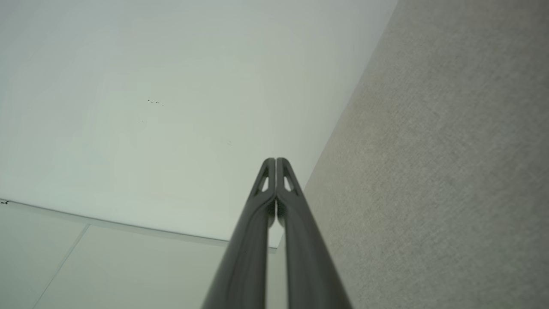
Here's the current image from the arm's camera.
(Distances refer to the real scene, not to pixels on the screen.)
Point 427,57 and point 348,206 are 20 centimeters apart.
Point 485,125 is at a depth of 14 centimeters.
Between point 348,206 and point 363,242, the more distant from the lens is point 348,206.
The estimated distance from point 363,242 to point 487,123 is 17 centimeters.
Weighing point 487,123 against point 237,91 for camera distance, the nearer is point 487,123.
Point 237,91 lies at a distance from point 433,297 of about 54 centimeters.
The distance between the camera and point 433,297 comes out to 16 centimeters.
